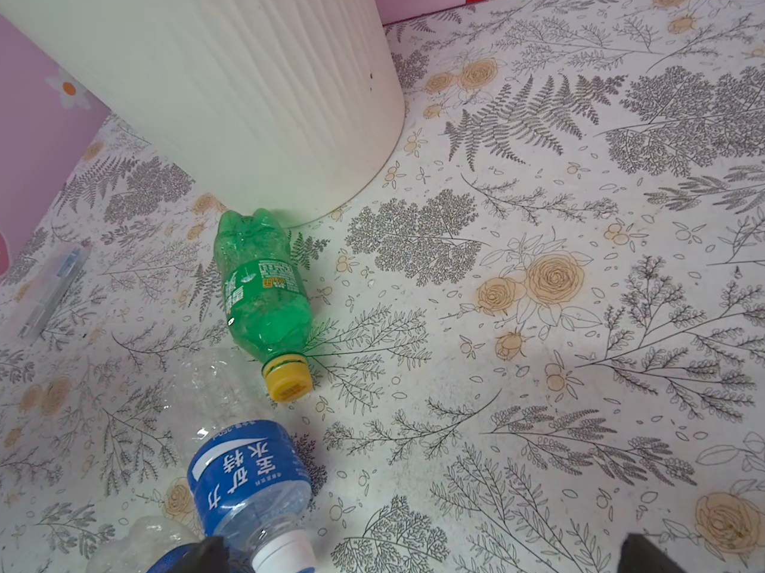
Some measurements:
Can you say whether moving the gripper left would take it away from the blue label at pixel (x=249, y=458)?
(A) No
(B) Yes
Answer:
(A) No
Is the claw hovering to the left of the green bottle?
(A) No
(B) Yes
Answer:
(A) No
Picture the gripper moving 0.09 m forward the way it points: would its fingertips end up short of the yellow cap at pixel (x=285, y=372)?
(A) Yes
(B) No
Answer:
(A) Yes
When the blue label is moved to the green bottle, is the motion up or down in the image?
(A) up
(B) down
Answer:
(A) up
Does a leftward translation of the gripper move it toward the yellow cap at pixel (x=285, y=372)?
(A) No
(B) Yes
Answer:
(B) Yes
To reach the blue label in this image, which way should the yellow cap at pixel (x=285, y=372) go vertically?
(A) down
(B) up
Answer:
(A) down
